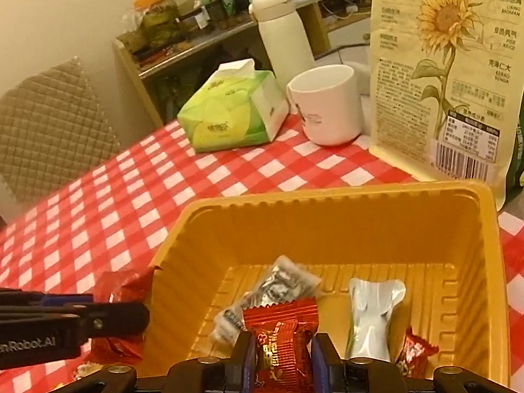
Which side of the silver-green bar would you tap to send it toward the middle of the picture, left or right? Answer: right
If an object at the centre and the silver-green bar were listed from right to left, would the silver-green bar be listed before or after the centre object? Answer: before
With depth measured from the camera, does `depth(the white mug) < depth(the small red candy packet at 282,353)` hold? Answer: no
